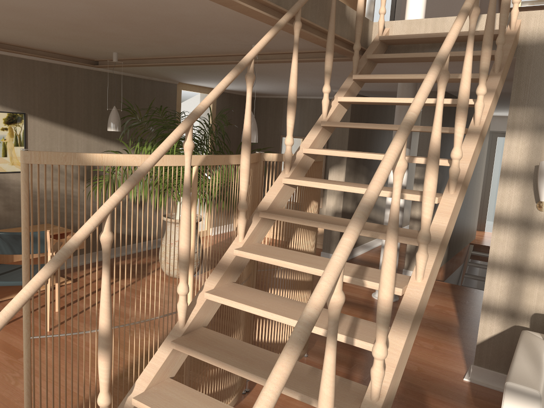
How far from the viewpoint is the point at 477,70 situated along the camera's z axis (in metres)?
3.96

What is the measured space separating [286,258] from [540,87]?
7.39 ft

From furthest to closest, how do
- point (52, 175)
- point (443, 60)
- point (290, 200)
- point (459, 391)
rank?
point (459, 391) > point (290, 200) > point (52, 175) > point (443, 60)

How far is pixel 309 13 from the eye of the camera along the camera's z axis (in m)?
2.94

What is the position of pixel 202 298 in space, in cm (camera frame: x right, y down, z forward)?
(-33, 45, 224)

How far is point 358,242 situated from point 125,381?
468 cm

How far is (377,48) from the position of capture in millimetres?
3574

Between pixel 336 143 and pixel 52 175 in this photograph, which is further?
pixel 336 143

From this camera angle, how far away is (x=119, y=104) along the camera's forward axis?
6.02 m

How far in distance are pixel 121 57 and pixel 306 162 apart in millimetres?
3260

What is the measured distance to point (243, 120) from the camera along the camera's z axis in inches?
325

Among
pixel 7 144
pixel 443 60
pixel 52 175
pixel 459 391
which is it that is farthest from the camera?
pixel 7 144

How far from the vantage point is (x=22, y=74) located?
4.94 meters

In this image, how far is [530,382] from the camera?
245cm

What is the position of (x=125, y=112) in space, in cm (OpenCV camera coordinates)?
(-190, -119, 612)

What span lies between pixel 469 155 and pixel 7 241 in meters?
3.48

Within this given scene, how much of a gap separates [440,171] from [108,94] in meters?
4.31

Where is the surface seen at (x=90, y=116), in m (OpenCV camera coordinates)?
(-2.19, -1.06, 5.69)

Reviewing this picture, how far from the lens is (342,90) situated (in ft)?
10.6

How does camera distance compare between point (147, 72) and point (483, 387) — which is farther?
point (147, 72)

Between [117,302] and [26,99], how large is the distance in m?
2.38

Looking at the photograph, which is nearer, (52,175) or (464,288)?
(52,175)

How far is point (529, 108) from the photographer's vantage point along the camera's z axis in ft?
10.7
